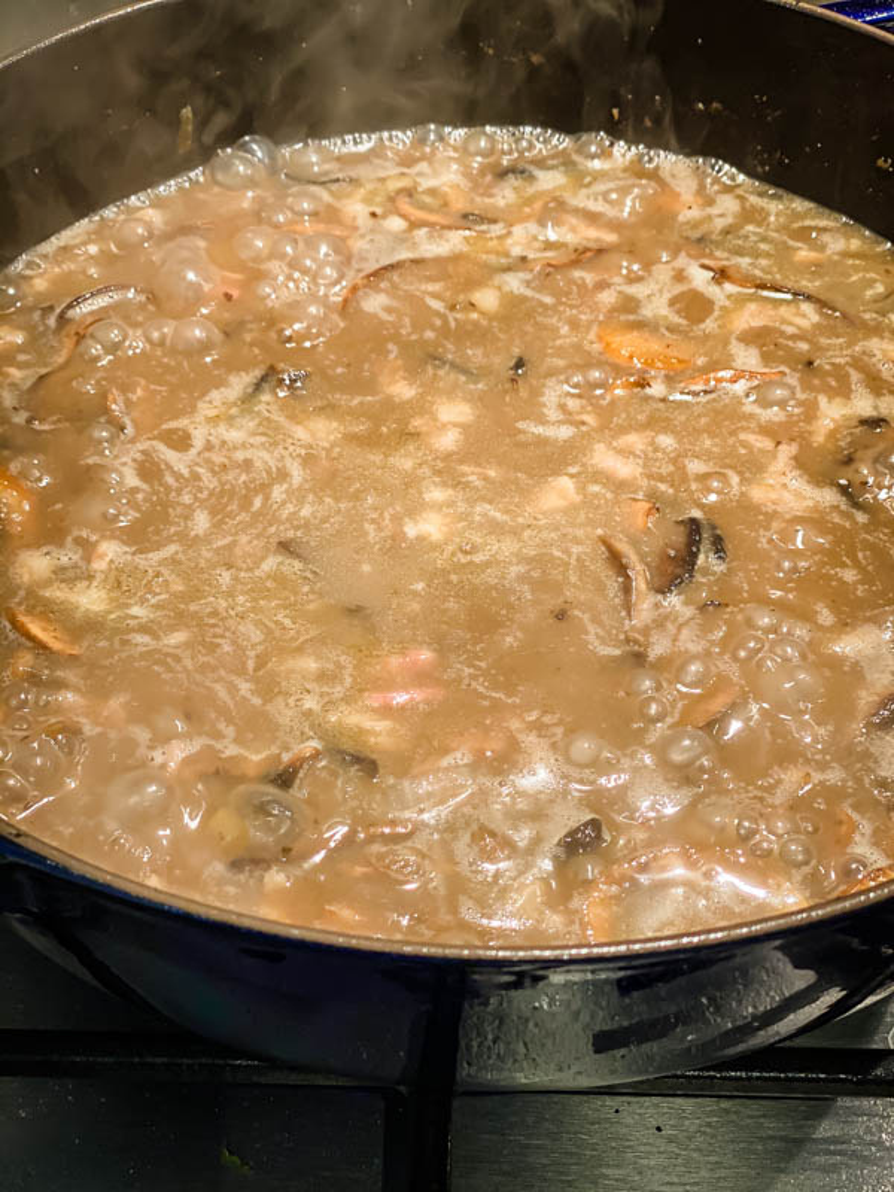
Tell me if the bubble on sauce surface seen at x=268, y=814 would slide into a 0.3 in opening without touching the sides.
No.
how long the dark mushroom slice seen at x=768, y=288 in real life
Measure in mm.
51 mm.
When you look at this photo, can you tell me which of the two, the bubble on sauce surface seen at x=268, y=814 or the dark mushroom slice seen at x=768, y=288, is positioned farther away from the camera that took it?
The dark mushroom slice.
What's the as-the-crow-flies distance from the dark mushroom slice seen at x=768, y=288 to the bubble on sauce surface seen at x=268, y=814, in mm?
254 mm.
